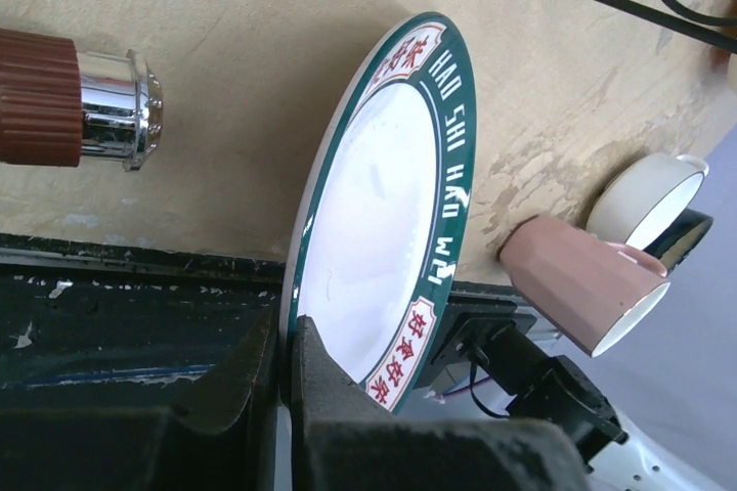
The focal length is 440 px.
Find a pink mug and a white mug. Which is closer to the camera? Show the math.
Pink mug: pixel (593, 283), depth ≈ 34.2 cm
White mug: pixel (653, 189), depth ≈ 40.7 cm
Comparison: 34.2 < 40.7
Closer to the camera: pink mug
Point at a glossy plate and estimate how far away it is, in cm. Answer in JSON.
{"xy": [376, 246], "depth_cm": 21.3}
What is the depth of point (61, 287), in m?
0.191
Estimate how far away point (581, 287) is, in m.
0.347
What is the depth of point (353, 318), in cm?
21.5
